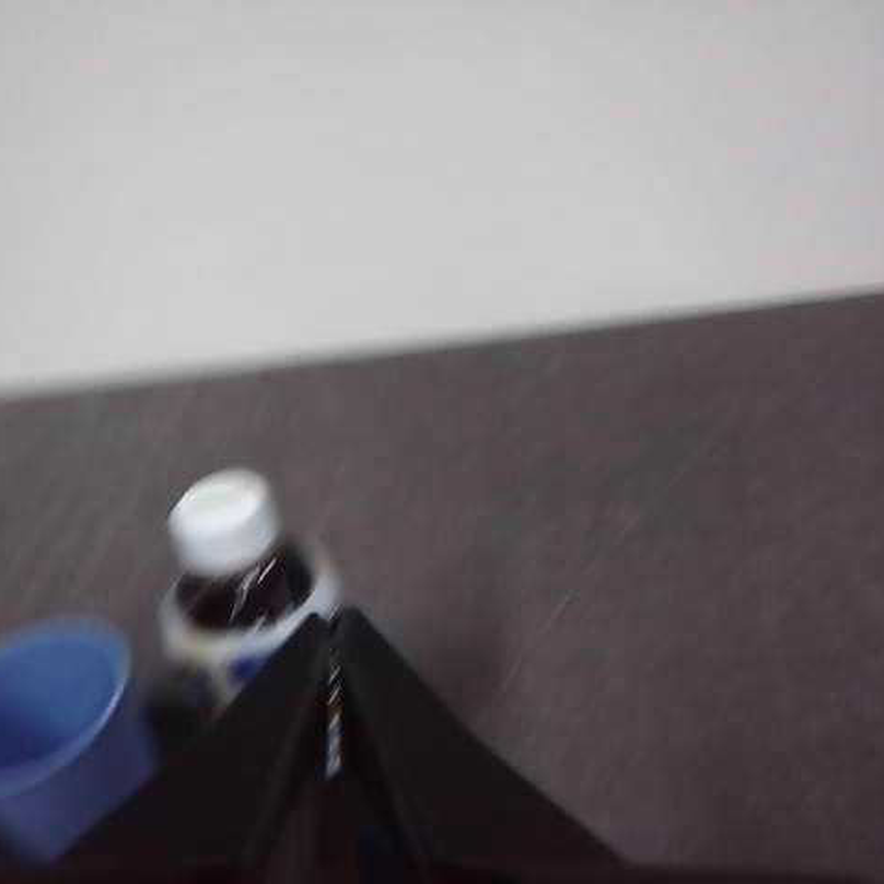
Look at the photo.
**Along the approach direction, how far is the bottle located at (251, 581) past the fingertips? [inches] A rough figure will do.**
About 5 inches, forward only.

**How far across, left or right, is the bottle located at (251, 581) from the jaws? [inches] A rough figure will do.**
1 inch to the left, roughly.

